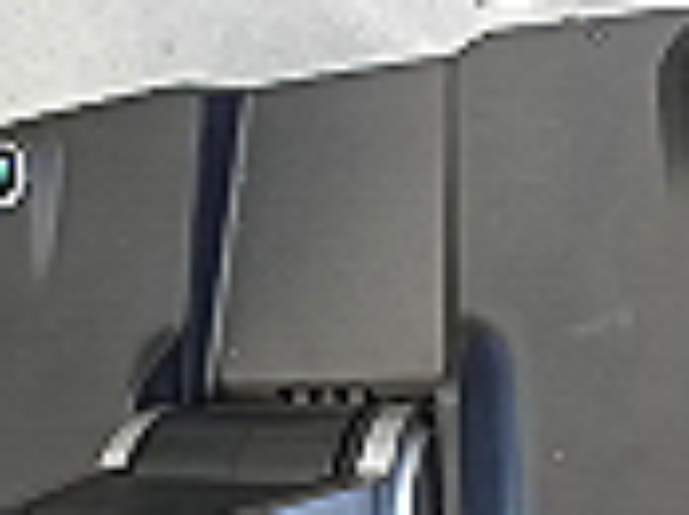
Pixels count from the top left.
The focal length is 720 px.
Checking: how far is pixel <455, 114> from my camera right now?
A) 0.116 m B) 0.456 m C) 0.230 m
B
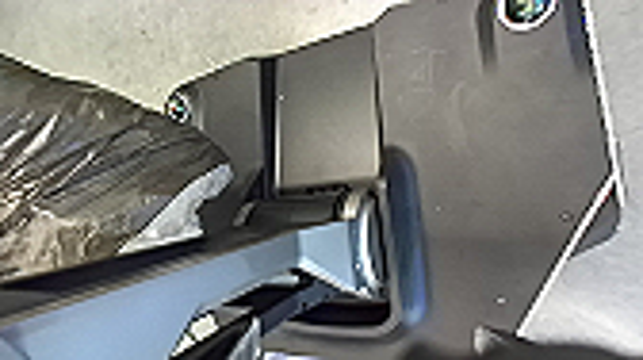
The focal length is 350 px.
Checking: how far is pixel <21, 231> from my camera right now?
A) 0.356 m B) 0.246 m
B
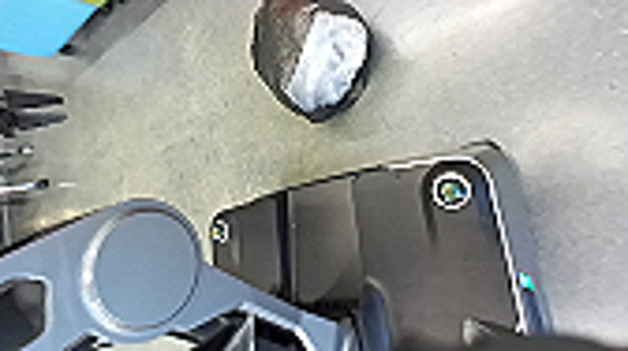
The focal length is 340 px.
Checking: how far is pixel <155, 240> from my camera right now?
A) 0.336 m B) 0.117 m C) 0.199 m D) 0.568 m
A
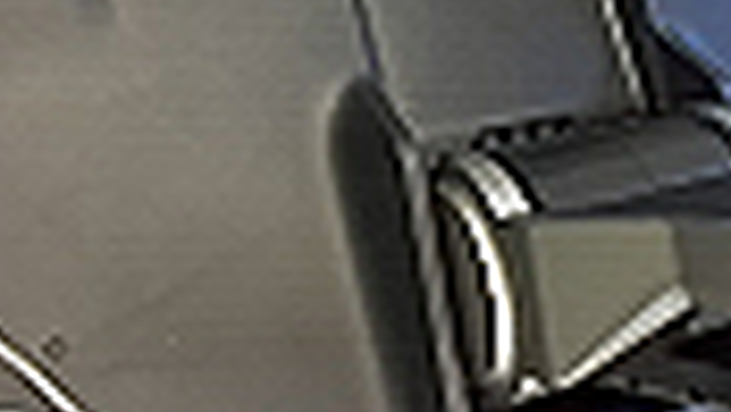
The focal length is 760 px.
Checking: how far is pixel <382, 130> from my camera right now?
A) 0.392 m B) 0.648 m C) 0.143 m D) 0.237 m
A
